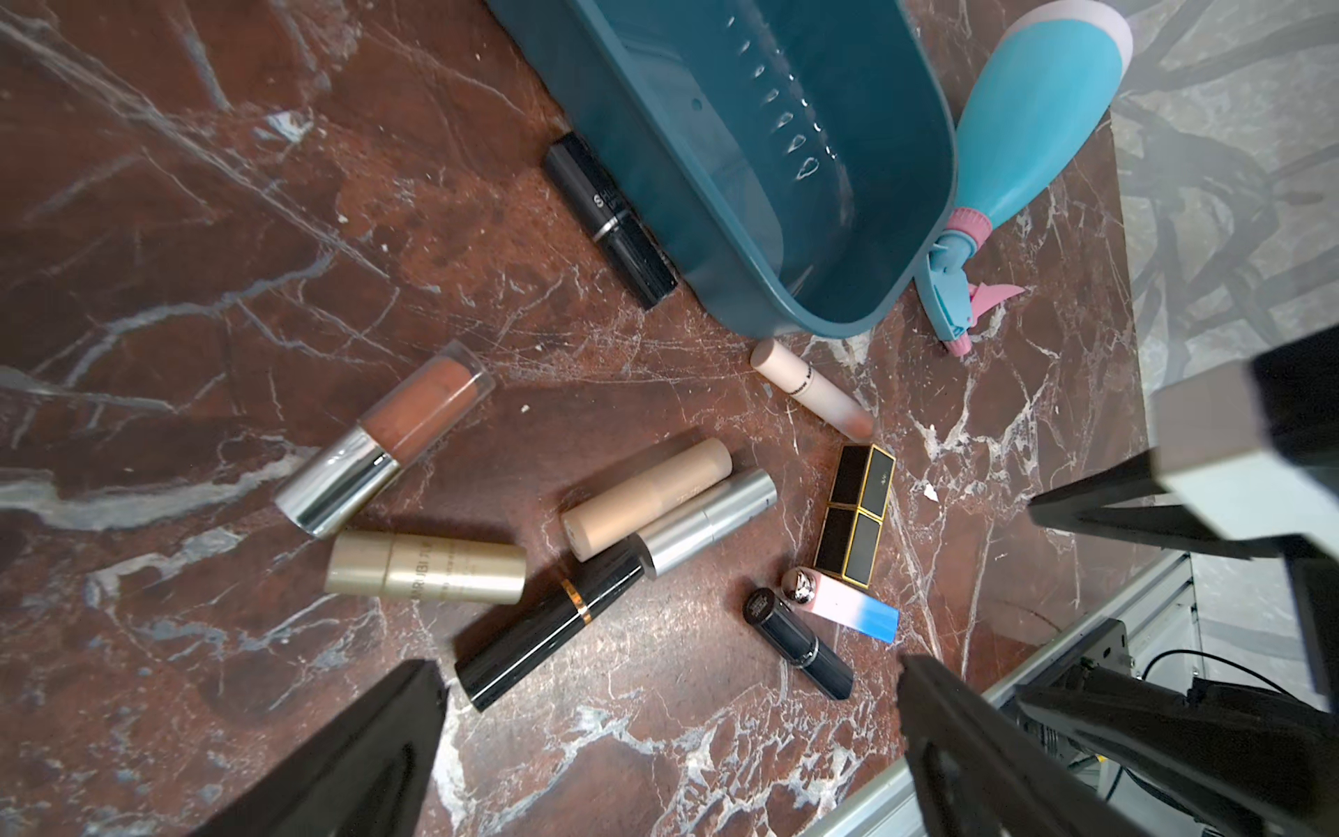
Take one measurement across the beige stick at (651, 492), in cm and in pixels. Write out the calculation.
True span ≈ 8.4 cm
Endpoints: (568, 539), (728, 450)
Apparent span = √((728 - 568)² + (539 - 450)²) = 183 px
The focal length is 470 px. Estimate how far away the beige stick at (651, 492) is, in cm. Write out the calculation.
Depth = focal length × true span / apparent span = 470 × 8.4 / 183 = 21.6 cm
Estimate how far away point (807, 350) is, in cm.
28.3
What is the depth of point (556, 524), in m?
0.206
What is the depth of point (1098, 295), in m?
0.478
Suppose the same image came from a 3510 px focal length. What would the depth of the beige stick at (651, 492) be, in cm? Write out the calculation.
Depth = focal length × true span / apparent span = 3510 × 8.4 / 183 = 161.1 cm
